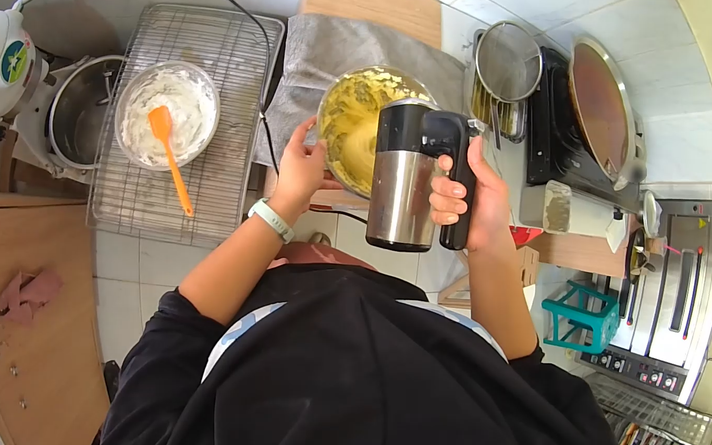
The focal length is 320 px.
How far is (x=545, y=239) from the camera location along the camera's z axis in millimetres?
1357

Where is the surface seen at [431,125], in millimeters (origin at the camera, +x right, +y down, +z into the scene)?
(87, -110, 350)

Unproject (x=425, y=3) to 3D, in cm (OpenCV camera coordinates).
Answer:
(16.0, -49.2, 59.0)

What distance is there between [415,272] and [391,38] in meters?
1.095

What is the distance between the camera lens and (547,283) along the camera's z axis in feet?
6.005

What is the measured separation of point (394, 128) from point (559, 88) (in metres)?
0.553

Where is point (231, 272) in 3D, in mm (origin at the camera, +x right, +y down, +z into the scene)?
(-136, 55, 332)

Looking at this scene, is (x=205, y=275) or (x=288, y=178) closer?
(x=205, y=275)

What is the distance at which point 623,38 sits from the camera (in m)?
0.557

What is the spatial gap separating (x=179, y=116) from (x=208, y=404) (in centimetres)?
63.8

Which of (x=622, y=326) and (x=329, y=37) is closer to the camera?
(x=329, y=37)

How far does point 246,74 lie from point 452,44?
51.0cm

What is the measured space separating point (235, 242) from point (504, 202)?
0.298m

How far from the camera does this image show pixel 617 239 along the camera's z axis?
3.108 feet

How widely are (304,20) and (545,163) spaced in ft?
1.922

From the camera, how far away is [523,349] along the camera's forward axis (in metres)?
0.333

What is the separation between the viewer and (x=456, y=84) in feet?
2.017

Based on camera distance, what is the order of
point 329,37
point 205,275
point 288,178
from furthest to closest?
1. point 329,37
2. point 288,178
3. point 205,275

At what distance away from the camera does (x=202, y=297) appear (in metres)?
0.313

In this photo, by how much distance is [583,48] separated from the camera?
0.559 meters

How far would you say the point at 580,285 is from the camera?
6.090ft

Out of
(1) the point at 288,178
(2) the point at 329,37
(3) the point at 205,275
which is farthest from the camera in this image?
(2) the point at 329,37
